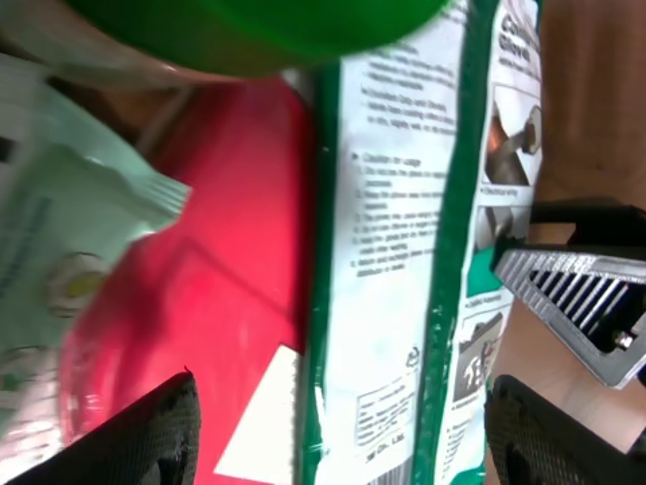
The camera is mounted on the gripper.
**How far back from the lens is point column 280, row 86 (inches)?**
Maybe 5.1in.

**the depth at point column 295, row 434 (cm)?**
Roughly 15.6cm.

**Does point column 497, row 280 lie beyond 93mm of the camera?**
Yes.

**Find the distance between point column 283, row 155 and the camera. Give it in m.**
Looks like 0.136m.

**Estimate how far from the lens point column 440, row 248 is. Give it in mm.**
Close to 176mm.

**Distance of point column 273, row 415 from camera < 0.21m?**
Yes.

